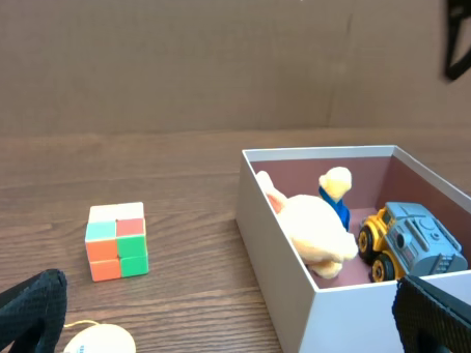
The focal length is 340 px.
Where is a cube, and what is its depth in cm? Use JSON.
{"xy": [117, 251], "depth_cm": 29.1}
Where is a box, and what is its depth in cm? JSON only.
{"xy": [331, 315], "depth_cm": 21.6}
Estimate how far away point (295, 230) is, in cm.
29.7
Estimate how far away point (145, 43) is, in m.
0.532
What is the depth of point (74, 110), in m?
0.557
